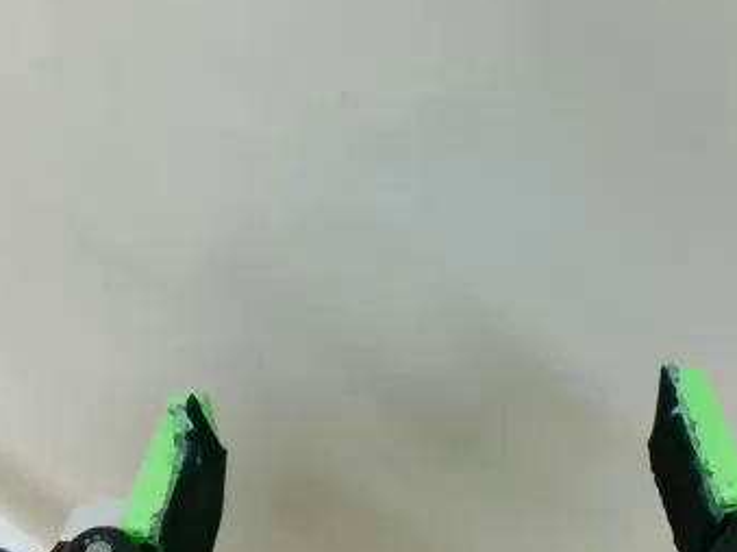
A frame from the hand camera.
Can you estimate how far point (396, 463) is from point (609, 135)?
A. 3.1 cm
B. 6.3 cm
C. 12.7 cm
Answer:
C
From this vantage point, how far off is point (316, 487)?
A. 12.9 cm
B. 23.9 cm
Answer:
B
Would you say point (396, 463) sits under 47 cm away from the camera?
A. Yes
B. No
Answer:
A
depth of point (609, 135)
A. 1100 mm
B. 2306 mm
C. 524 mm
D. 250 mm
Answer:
D
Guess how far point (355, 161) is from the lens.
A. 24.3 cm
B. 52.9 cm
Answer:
A
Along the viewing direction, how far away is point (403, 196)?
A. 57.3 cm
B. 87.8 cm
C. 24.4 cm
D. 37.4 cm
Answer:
C
